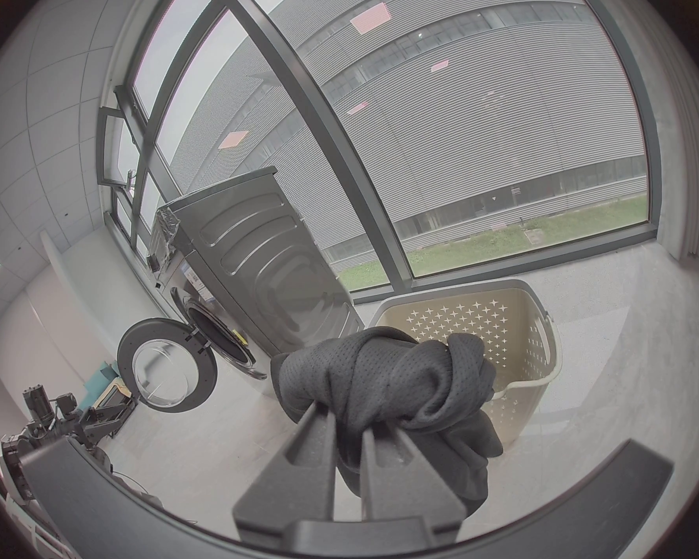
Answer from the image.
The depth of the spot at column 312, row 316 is 61.4 cm.
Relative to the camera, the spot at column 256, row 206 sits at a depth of 52.1 cm.
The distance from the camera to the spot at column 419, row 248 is 100.3 cm.
